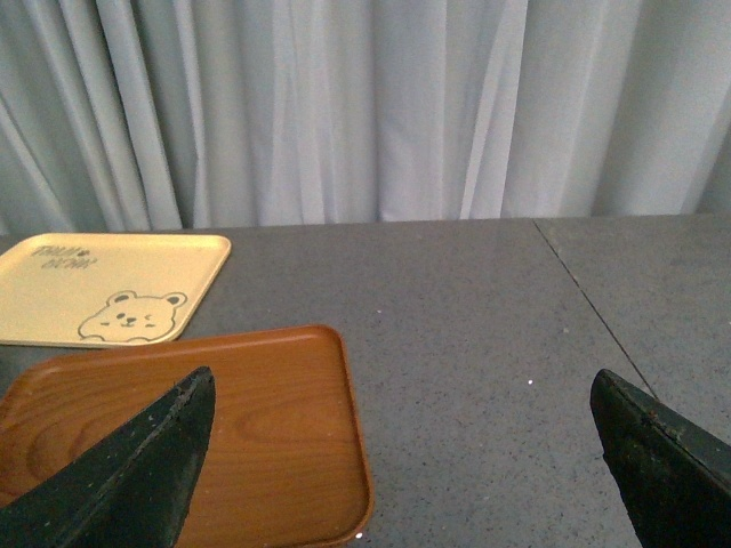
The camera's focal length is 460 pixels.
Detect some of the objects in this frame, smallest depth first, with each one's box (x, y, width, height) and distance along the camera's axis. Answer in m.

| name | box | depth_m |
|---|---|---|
| brown tray | [0, 327, 373, 221] | 0.353 |
| beige bear cutting board | [0, 234, 231, 113] | 0.558 |
| white curtain | [0, 0, 731, 233] | 0.594 |

